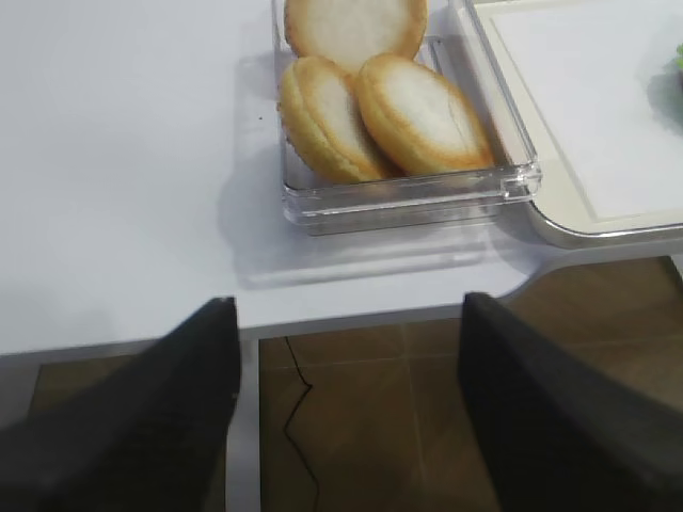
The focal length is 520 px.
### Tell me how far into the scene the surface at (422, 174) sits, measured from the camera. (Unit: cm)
Somewhere near 28.5 centimeters.

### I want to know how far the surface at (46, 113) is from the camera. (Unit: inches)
Roughly 15.6 inches.

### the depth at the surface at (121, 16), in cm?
The camera is 46.6 centimeters from the surface at (121, 16).

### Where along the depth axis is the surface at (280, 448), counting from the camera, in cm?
About 100.5 centimeters.

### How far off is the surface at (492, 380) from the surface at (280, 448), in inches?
Roughly 39.3 inches.

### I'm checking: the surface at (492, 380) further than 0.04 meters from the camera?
yes

